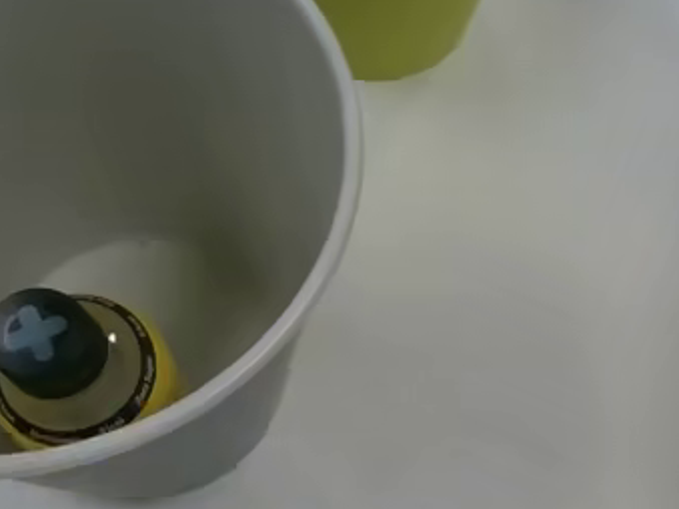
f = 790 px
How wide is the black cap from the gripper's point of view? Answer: ~3.8 cm
